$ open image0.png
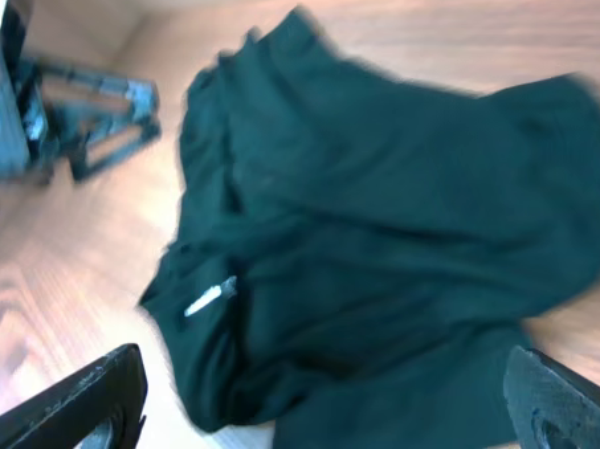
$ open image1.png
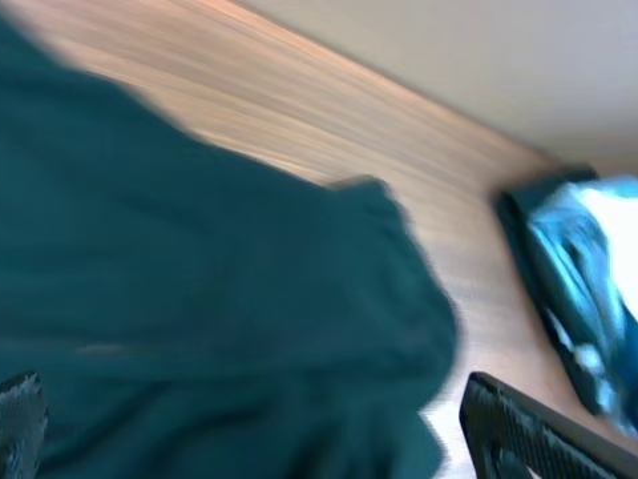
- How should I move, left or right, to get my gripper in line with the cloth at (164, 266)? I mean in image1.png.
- Looks like left.
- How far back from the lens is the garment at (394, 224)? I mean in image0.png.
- Around 33.7 centimetres.
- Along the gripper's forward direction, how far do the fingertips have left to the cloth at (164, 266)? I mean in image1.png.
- 16.8 centimetres or so.
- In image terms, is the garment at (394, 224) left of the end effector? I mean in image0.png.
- No.
